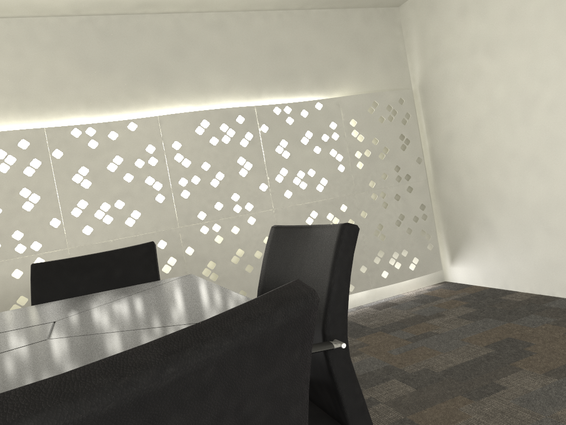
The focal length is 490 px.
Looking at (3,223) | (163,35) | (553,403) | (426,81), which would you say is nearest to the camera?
(553,403)

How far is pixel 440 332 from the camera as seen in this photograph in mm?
2509

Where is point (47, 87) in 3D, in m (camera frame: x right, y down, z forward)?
(-1.28, -0.68, 2.67)

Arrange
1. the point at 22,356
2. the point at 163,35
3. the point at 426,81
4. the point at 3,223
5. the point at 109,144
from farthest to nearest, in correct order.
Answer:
the point at 426,81 → the point at 163,35 → the point at 109,144 → the point at 3,223 → the point at 22,356

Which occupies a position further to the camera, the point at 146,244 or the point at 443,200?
the point at 443,200

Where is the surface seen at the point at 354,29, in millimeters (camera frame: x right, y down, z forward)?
(496, -1266, 3398)

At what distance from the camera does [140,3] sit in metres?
2.72

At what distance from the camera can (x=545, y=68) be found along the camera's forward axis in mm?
2562

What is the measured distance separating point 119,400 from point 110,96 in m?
2.77

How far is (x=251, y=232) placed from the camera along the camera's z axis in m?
3.01

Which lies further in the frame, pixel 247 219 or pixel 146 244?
pixel 247 219

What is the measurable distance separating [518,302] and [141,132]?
234 centimetres

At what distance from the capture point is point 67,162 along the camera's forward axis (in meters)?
2.63

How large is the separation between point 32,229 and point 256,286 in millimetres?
1276

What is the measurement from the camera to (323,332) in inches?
36.6

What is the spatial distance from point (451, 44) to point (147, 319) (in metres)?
2.90

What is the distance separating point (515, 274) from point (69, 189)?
8.65 feet

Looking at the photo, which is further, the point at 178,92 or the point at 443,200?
the point at 443,200

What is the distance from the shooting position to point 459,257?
3.42 m

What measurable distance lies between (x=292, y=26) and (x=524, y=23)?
138 cm

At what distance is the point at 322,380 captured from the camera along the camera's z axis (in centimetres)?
102

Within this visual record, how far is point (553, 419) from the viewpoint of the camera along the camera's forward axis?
1518 mm

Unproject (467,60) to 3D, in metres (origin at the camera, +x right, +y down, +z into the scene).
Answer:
(1.14, -0.94, 3.04)
